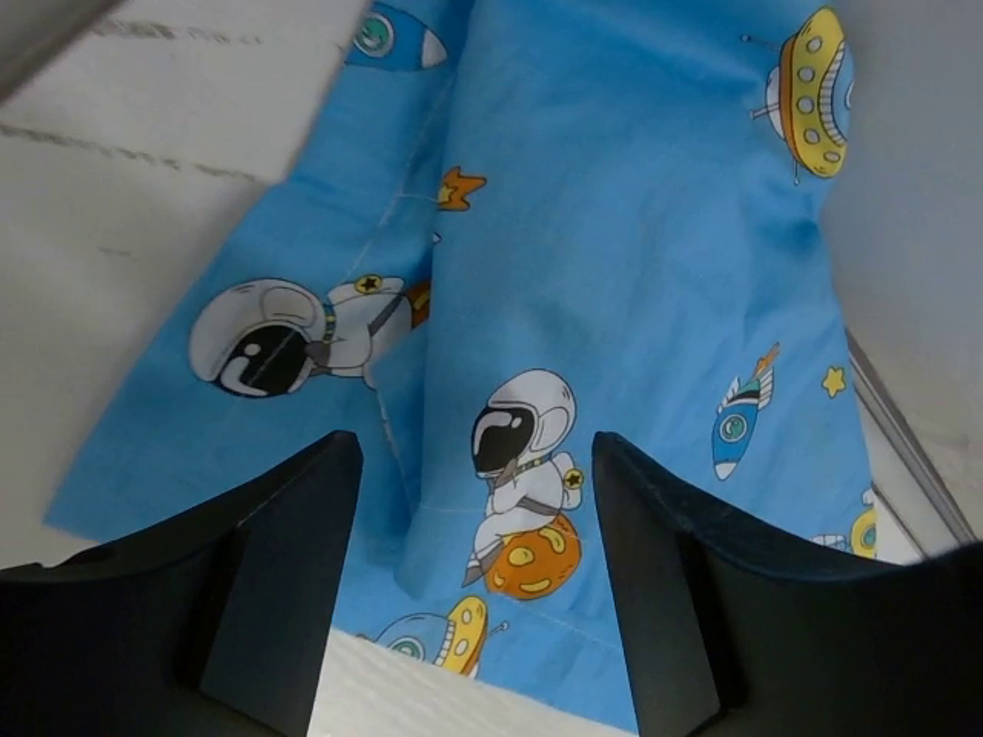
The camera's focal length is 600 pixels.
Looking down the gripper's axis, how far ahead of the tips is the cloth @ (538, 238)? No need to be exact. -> 2 inches.
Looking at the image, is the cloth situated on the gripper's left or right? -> Right.
